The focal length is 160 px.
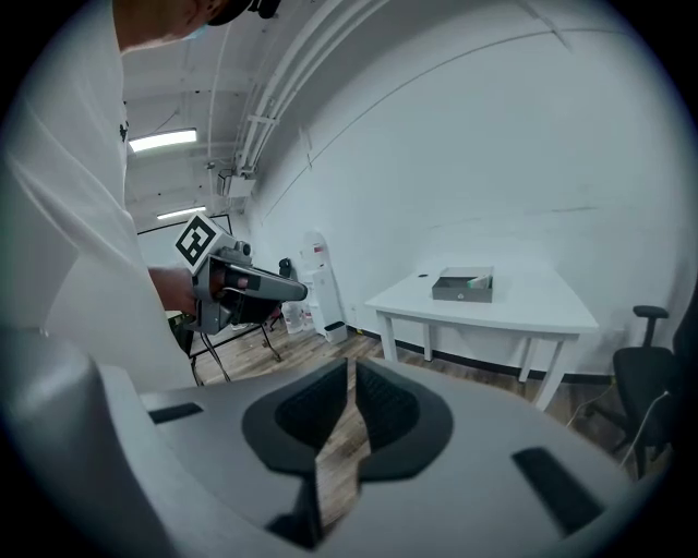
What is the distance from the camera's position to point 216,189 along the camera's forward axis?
2382mm

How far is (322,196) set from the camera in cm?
153.7

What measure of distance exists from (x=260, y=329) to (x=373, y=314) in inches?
74.99

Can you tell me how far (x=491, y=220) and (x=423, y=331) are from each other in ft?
2.802

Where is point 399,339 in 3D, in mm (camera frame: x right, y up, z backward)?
(440, -550, -1385)

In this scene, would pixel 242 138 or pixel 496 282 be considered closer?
pixel 496 282

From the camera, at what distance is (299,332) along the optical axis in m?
2.030

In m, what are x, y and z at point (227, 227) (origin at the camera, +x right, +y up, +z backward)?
(-1.185, 0.489, -1.341)

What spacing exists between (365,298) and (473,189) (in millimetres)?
1180

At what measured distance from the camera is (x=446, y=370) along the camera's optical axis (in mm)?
1025

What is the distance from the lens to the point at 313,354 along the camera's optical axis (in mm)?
1530

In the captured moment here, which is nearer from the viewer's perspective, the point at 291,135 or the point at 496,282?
the point at 496,282

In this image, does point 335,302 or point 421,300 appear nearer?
point 421,300

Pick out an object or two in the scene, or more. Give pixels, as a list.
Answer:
- container (462, 286)

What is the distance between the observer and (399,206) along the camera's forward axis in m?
1.025

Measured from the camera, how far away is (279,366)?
1.417m

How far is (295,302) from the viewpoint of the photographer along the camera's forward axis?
205.2 cm

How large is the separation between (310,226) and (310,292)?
2.519ft
